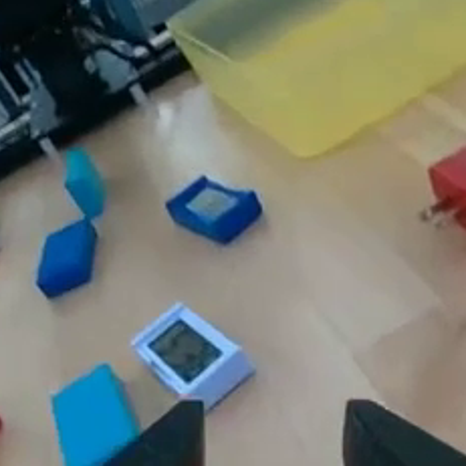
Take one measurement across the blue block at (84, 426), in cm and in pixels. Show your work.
Physical size ≈ 3.6 cm
Edges: (59, 442), (126, 400)
Size in the image = √((126 − 59)² + (442 − 400)²) = 79 px
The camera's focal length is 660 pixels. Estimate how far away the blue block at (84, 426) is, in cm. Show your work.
Depth = focal length × physical size ÷ size in the image = 660 × 3.6 ÷ 79 = 30.1 cm
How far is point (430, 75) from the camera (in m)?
0.415
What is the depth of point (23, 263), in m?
0.510
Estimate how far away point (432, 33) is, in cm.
39.8
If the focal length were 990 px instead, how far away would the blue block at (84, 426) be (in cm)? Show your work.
Depth = focal length × physical size ÷ size in the image = 990 × 3.6 ÷ 79 = 45.1 cm
